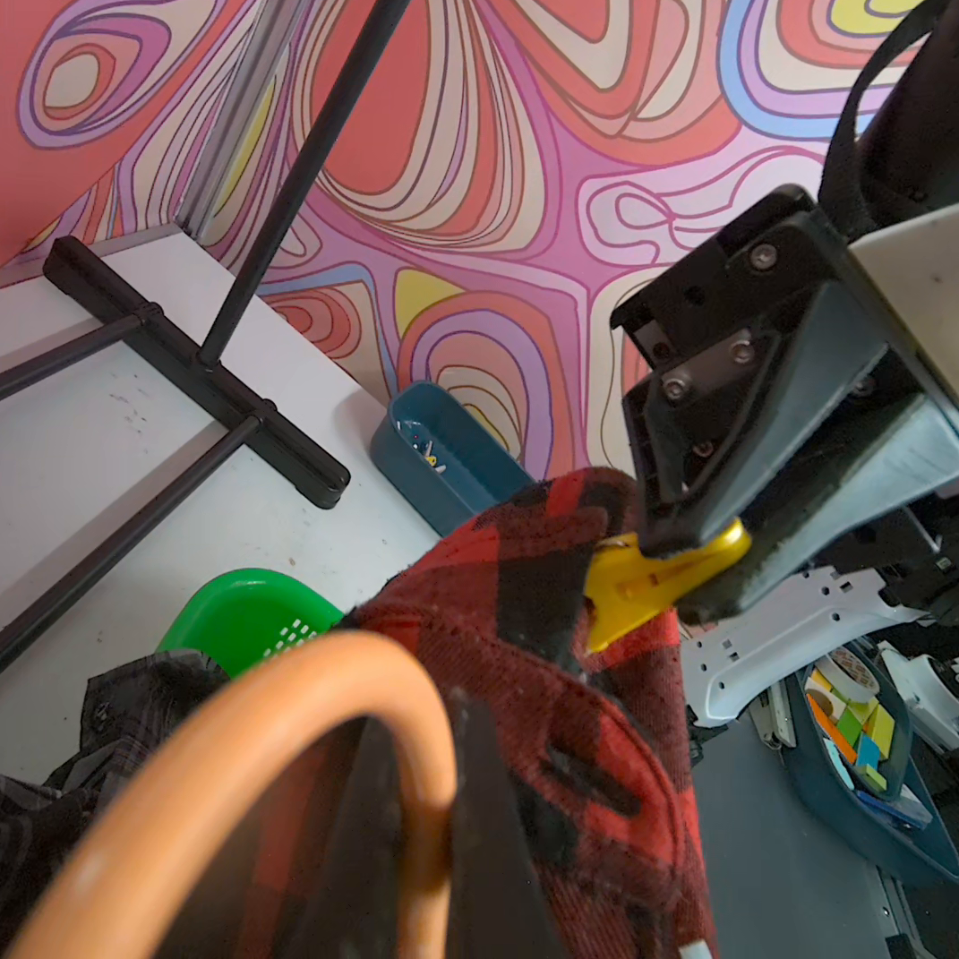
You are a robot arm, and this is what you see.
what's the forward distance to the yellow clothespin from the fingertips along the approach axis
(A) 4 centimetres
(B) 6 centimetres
(A)
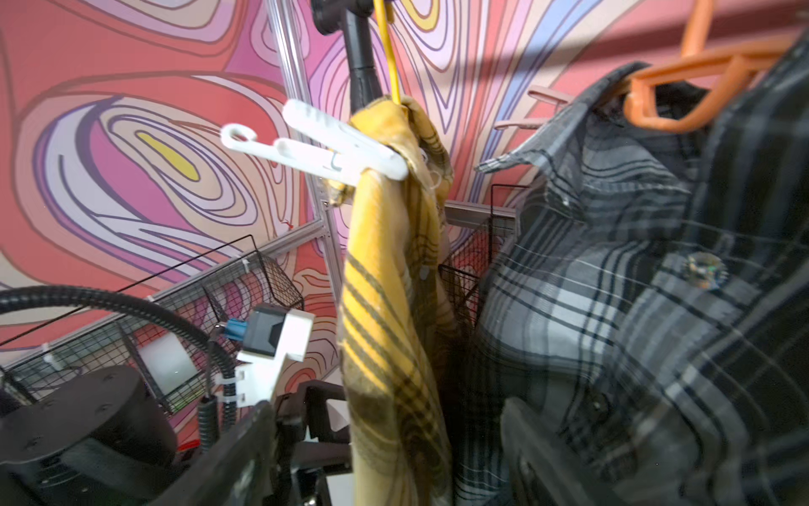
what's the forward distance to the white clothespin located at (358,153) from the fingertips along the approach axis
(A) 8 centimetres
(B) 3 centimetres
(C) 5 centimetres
(A)
